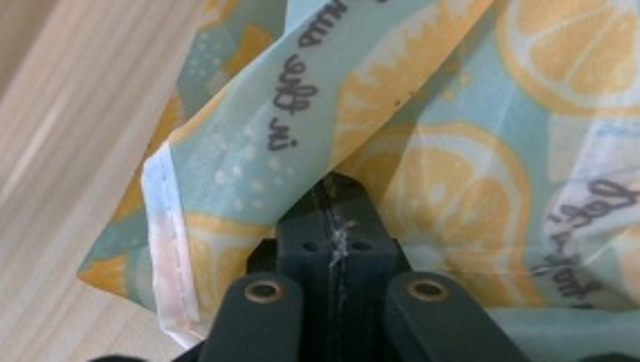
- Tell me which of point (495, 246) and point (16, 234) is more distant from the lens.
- Point (16, 234) sits farther back.
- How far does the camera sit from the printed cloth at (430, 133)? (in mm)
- Approximately 98 millimeters.
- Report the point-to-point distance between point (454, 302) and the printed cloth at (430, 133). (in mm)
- Roughly 38 millimeters in a straight line.
